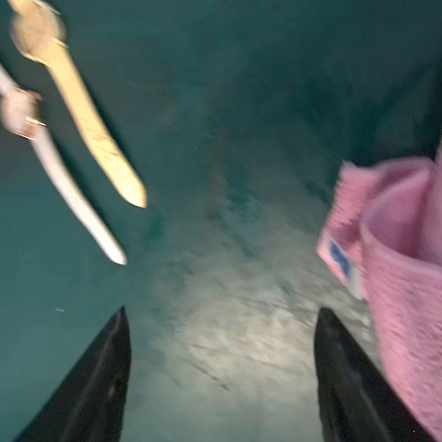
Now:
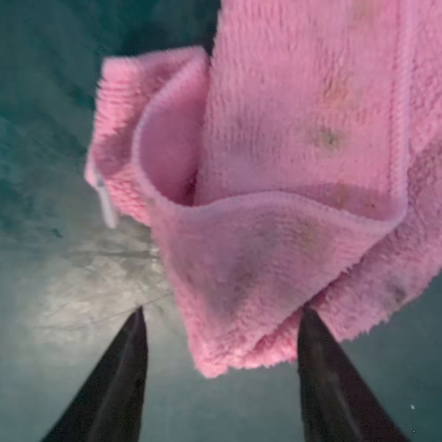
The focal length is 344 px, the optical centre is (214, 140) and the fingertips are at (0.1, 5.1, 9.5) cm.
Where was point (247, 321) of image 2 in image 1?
out of view
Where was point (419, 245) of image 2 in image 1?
out of view
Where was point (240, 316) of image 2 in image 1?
out of view
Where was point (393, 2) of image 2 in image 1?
out of view
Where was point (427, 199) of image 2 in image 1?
out of view
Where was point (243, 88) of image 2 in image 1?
out of view
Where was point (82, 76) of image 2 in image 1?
[316, 174]
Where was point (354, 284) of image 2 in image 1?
out of view
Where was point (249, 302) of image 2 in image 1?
out of view
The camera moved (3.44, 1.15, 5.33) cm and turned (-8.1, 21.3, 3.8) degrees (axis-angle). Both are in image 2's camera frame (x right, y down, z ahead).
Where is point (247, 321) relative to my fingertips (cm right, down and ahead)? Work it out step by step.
Match in image 1: out of view, so can't triangulate
Depth by eye ≈ 10.3 cm
Right of the camera ≈ 1.0 cm
Down from the camera ≈ 5.1 cm
From the fingertips = (right, down, depth) - fingertips = (1.0, 5.1, 10.3) - (0.1, 5.1, 9.5) = (0.9, 0.0, 0.8) cm
Between the fingers? maybe
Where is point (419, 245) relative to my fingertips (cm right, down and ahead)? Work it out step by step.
Match in image 1: out of view, so can't triangulate
Depth by eye ≈ 11.1 cm
Right of the camera ≈ 6.6 cm
Down from the camera ≈ 3.2 cm
From the fingertips = (right, down, depth) - fingertips = (6.6, 3.2, 11.1) - (0.1, 5.1, 9.5) = (6.5, -1.9, 1.6) cm
Between the fingers? no
